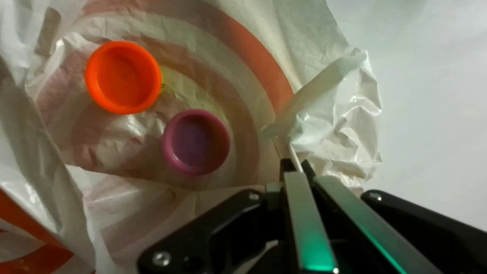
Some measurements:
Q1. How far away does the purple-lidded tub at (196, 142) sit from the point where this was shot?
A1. 21.7 centimetres.

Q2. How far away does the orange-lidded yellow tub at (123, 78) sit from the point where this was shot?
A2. 20.3 centimetres.

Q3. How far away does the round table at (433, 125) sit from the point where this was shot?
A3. 27.7 centimetres.

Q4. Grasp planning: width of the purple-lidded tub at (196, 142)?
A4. 5.3 centimetres.

